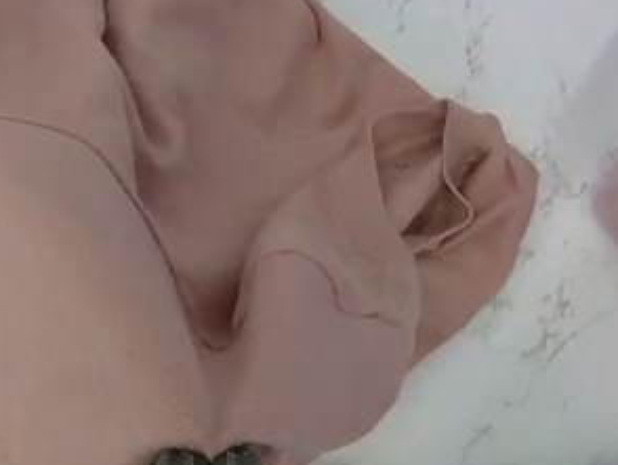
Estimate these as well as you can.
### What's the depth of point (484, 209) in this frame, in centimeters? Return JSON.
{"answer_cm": 45.2}

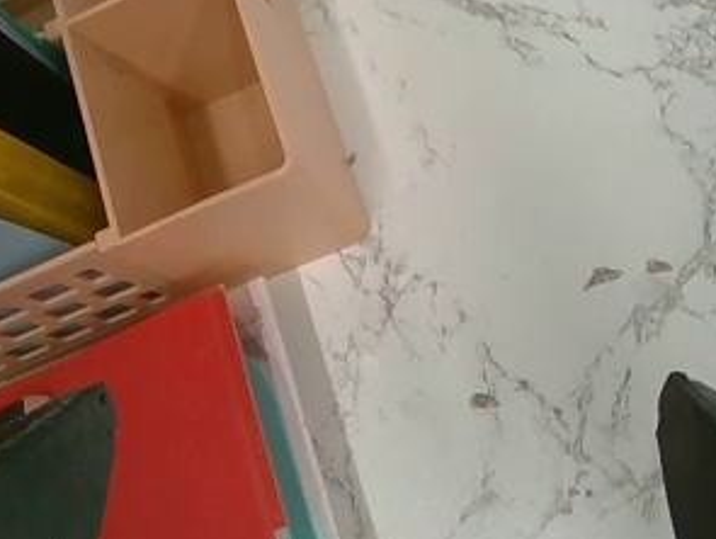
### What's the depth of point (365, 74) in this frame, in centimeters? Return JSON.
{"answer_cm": 39.0}

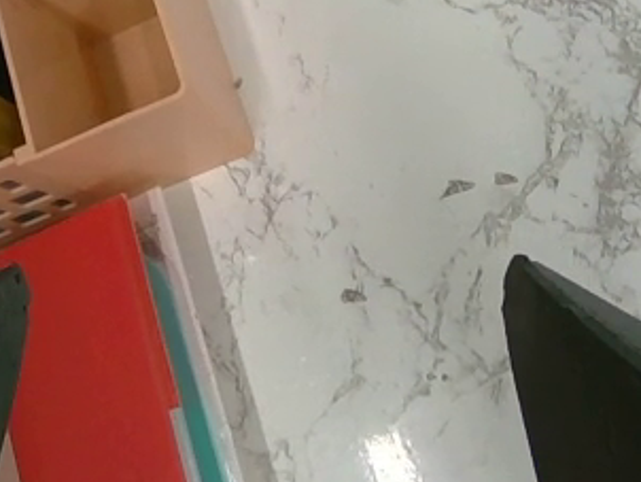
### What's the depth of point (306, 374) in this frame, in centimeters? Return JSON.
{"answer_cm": 35.4}

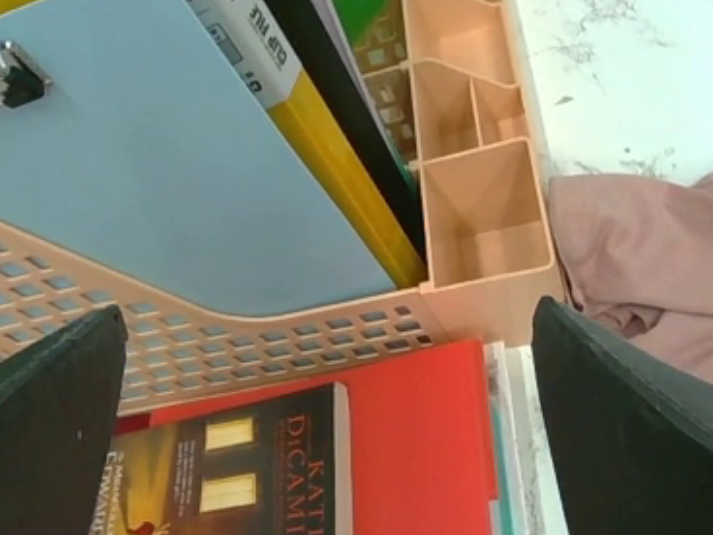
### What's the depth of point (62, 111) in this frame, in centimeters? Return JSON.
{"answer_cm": 26.9}

